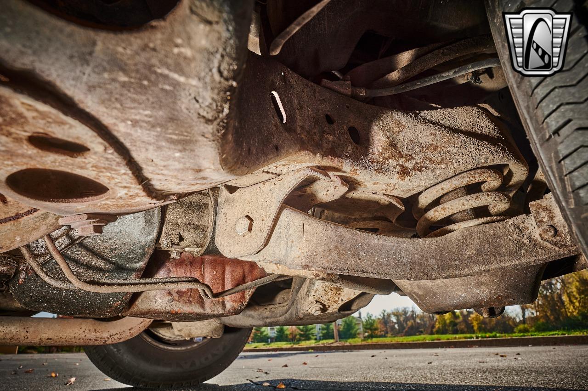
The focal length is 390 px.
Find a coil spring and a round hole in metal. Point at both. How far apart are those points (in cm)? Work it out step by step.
Coil spring: pixel (461, 202), depth ≈ 51.7 cm
Round hole in metal: pixel (55, 186), depth ≈ 36.5 cm
Difference in the image plane ≈ 44.8 cm
Depth difference = 51.7 - 36.5 = 15.2 cm
Straight-line distance = sqrt(difference in the image plane^2 + depth difference^2) = sqrt(44.8^2 + 15.2^2) = 47.3 cm
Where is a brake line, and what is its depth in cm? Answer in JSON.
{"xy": [130, 282], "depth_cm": 57.0}
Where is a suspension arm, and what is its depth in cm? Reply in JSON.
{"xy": [413, 252], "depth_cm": 48.4}
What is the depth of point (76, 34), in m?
0.261
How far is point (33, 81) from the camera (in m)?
0.264
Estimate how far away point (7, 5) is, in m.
0.247
